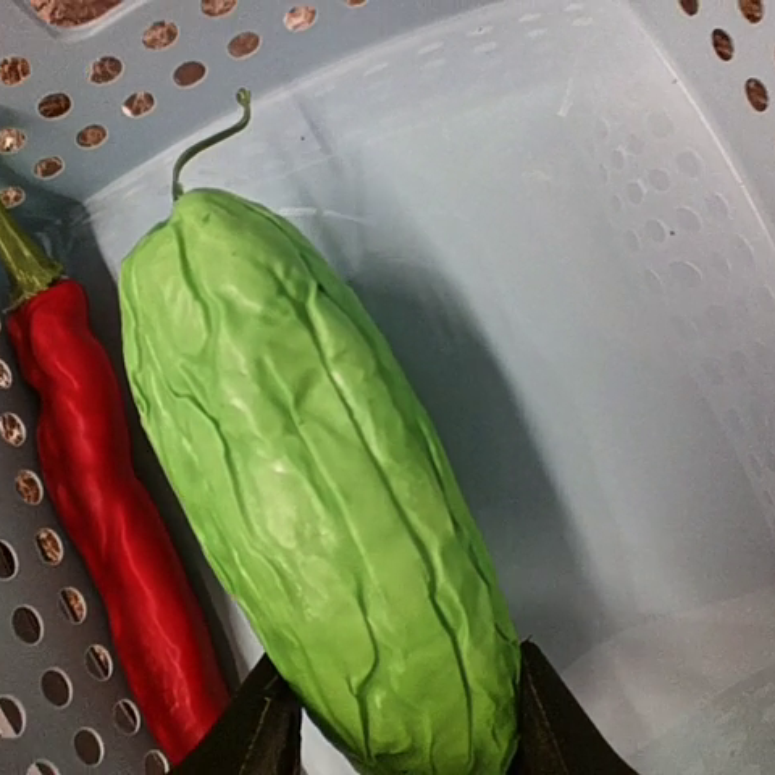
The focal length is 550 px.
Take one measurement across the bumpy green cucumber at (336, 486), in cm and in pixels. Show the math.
Physical size: about 3.8 cm
Endpoints: (204, 551), (438, 437)
Size in the image = sqrt((438 - 204)^2 + (551 - 437)^2) = 260 px
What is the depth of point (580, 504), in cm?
11.7
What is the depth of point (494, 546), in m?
0.12
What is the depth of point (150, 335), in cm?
7.1
